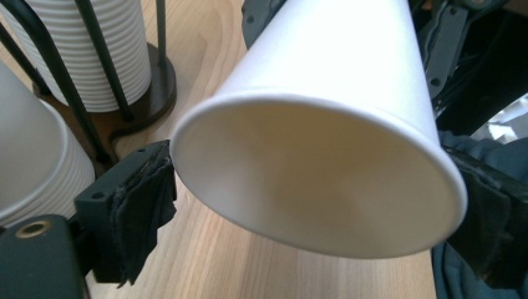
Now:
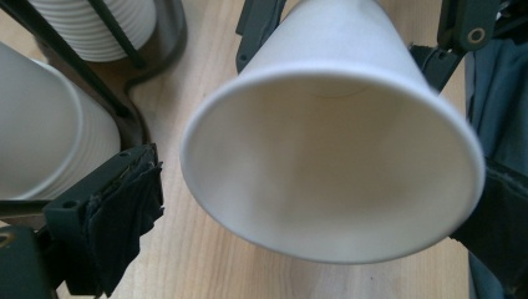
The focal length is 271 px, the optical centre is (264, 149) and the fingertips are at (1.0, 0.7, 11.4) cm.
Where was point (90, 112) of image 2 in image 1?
[74, 150]
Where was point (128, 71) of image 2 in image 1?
[116, 123]
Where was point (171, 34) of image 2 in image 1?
[161, 97]
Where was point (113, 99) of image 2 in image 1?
[99, 144]
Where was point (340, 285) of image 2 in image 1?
out of view
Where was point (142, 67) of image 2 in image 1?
[130, 121]
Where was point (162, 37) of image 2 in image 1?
[153, 99]
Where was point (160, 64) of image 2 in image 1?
[146, 120]
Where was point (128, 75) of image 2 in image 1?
[116, 126]
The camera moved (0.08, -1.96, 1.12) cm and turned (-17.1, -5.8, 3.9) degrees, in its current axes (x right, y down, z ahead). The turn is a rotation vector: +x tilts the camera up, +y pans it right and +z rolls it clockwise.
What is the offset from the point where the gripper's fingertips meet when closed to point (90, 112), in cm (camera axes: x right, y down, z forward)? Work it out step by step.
Match in image 1: (74, 150)
Lens distortion: small
With the camera's turn undone = (74, 150) rotated by (17.1, 5.8, -3.9) degrees = (104, 81)
Shift in y = 81 - 112 = -31 px
Pixels from centre = 81 - 149 = -68 px
Depth = (focal length * move down - pixels from centre * move ahead) / shift = (271 * (-1.96) - (-68) * 1.12) / (-31) = (-531.16 - (-76.16)) / (-31) = -455 / (-31) = 14.7 cm
Right of the camera = (x - centre x) * depth / focal length = (90 - 264) * 14.7 / 271 = -9.4 cm
Down from the camera = (y - centre y) * depth / focal length = (112 - 149) * 14.7 / 271 = -2.0 cm
From the fingertips = (right, down, depth) - fingertips = (-9.4, -2.0, 14.7) - (1.0, 0.7, 11.4) = (-10.4, -2.7, 3.3) cm
Between the fingers? no
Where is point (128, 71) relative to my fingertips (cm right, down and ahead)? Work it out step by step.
Match in image 1: (116, 123)
Lens distortion: small
With the camera's turn undone = (116, 123) rotated by (17.1, 5.8, -3.9) degrees = (137, 50)
Shift in y = 50 - 71 = -21 px
Pixels from centre = 50 - 149 = -99 px
Depth = (focal length * move down - pixels from centre * move ahead) / shift = (271 * (-1.96) - (-99) * 1.12) / (-21) = (-531.16 - (-110.88)) / (-21) = -420.28 / (-21) = 20.0 cm
Right of the camera = (x - centre x) * depth / focal length = (128 - 264) * 20.0 / 271 = -10.0 cm
Down from the camera = (y - centre y) * depth / focal length = (71 - 149) * 20.0 / 271 = -5.8 cm
From the fingertips = (right, down, depth) - fingertips = (-10.0, -5.8, 20.0) - (1.0, 0.7, 11.4) = (-11.0, -6.5, 8.6) cm
Between the fingers? no
